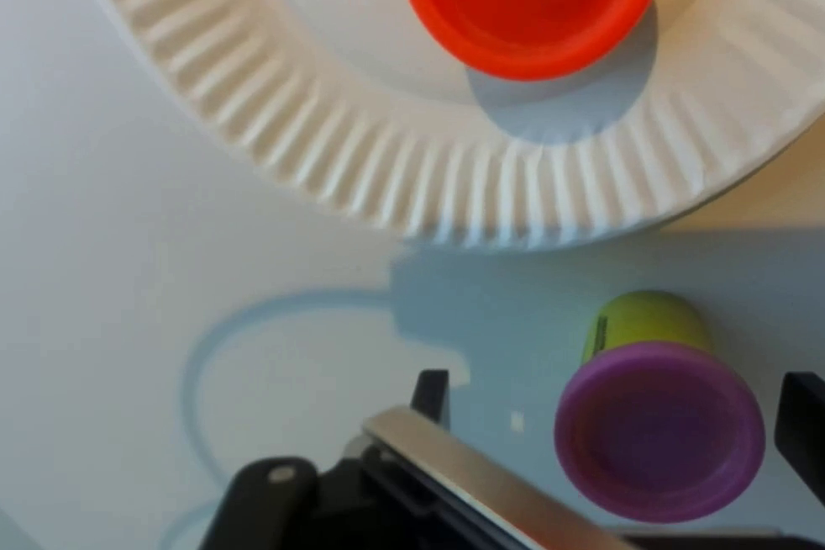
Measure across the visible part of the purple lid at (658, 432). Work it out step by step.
Physical size ≈ 5.1 cm
Endpoints: (554, 432), (764, 432)
Size in pixels = 764 - 554 = 210 px
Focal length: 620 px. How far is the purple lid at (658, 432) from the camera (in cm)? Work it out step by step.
Distance = focal length × physical size / size in pixels = 620 × 5.1 / 210 = 15.1 cm
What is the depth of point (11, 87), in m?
0.20
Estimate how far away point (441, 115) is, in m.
0.18
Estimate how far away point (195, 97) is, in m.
0.17
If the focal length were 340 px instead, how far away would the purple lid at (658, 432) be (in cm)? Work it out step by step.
Distance = focal length × physical size / size in pixels = 340 × 5.1 / 210 = 8.3 cm
